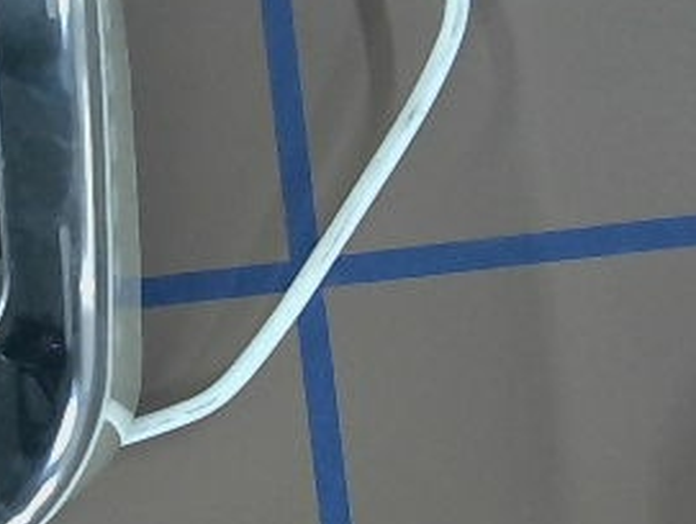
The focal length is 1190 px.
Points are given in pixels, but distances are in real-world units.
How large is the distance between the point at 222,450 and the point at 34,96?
197mm

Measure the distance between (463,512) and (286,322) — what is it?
8.3cm

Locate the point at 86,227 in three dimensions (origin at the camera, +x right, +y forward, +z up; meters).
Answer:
(-0.045, 0.204, 0.006)

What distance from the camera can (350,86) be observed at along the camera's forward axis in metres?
0.396

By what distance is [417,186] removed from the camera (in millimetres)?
395

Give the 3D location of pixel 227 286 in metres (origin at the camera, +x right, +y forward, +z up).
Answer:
(-0.039, 0.383, -0.008)

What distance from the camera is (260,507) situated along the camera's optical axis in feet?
1.240

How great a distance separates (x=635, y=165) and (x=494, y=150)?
0.149 feet

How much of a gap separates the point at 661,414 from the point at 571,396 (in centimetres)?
2.9

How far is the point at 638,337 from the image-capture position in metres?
0.399

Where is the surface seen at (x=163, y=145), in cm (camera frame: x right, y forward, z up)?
(-6.0, 38.6, 3.8)

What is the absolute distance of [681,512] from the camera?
39.6 centimetres

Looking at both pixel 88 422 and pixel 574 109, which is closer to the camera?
pixel 88 422

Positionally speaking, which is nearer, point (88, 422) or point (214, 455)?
point (88, 422)

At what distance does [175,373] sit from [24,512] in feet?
0.598

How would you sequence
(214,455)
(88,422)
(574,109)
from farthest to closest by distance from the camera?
(574,109), (214,455), (88,422)

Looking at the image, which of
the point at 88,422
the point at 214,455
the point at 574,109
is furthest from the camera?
the point at 574,109

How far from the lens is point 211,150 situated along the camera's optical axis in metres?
0.387

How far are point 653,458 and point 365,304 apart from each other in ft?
0.341

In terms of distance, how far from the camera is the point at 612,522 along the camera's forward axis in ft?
1.287

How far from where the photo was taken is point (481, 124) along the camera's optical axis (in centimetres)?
39.9

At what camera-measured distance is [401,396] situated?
0.387 meters
